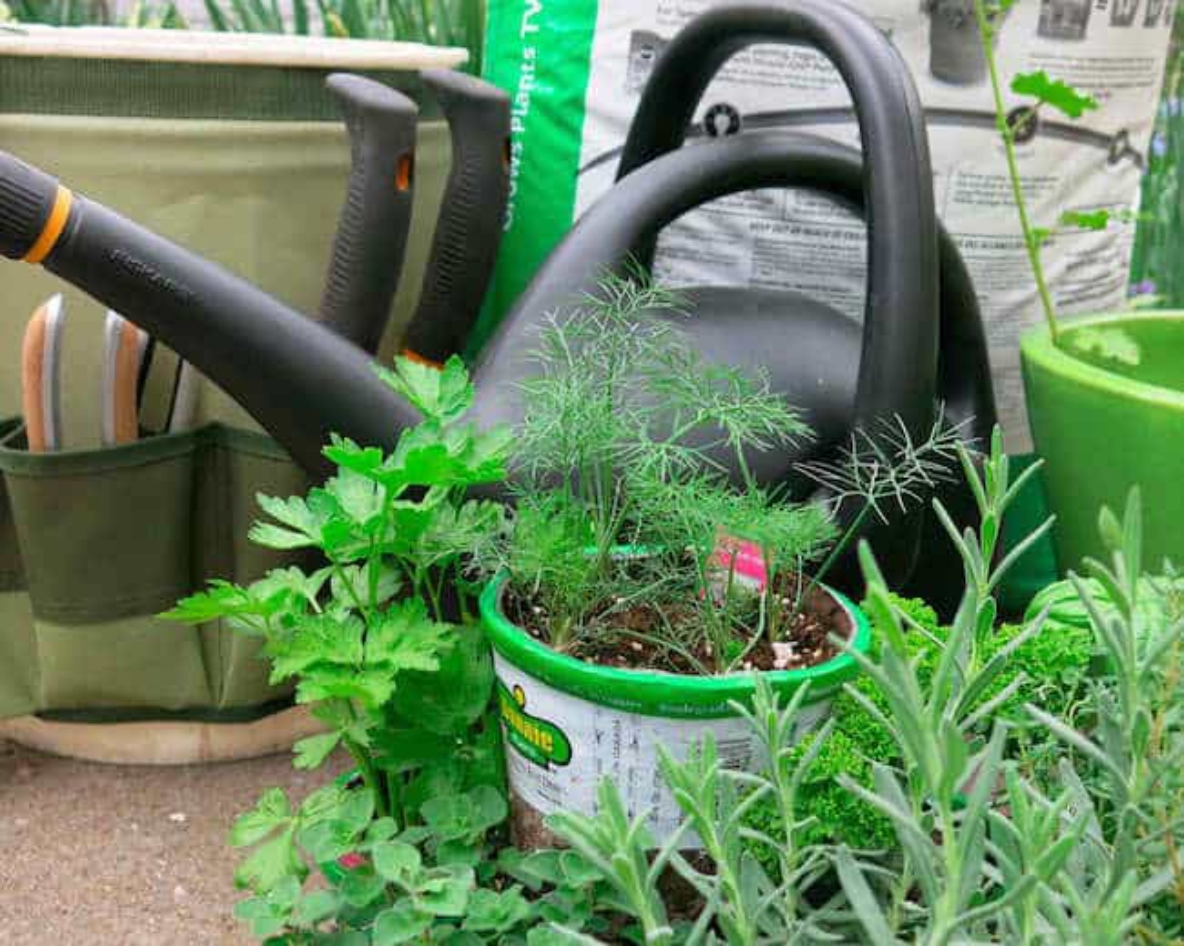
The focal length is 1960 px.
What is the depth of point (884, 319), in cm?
67.4
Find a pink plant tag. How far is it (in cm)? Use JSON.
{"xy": [736, 564], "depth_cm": 63.6}
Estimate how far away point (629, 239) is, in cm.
74.5
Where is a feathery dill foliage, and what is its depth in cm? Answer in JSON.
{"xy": [676, 485], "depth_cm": 59.7}
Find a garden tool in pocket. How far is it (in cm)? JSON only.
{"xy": [42, 376], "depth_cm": 74.6}
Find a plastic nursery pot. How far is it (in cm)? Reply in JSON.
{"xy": [623, 720], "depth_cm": 58.4}
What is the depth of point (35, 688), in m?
0.803
